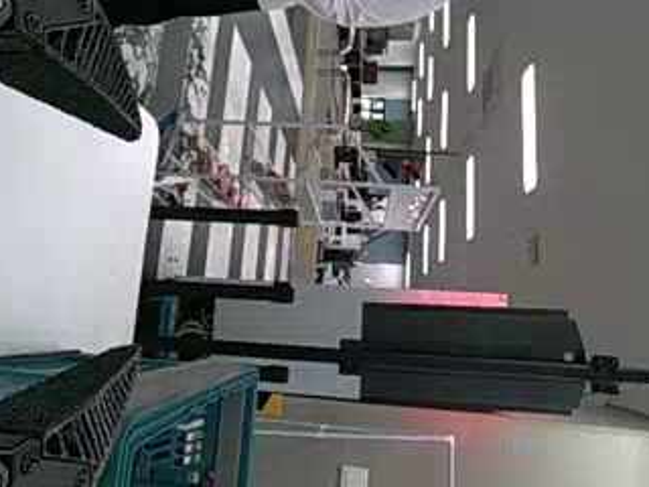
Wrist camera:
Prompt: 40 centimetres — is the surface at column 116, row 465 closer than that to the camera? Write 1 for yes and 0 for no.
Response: 1

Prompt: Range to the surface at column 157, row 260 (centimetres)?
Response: 230.0 centimetres

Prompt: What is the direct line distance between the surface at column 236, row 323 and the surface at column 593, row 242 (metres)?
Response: 2.453 metres

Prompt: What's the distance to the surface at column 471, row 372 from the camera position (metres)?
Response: 1.378 metres

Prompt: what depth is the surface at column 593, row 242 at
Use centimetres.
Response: 303.3 centimetres

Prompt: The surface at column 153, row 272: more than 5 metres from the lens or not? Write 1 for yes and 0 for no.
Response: 0

